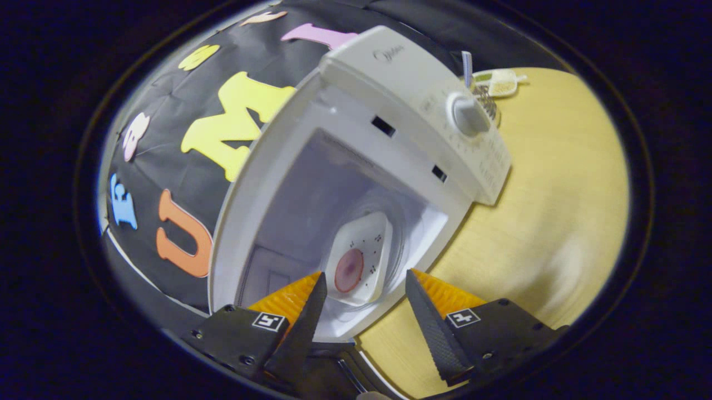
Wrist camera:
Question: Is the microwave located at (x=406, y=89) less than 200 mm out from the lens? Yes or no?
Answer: yes

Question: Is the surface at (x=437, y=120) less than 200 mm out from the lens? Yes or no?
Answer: yes

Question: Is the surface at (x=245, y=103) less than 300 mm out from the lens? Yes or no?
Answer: no

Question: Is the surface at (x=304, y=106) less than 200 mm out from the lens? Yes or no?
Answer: yes

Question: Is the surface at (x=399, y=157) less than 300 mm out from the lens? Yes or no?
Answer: yes

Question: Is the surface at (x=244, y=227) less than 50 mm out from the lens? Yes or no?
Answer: no

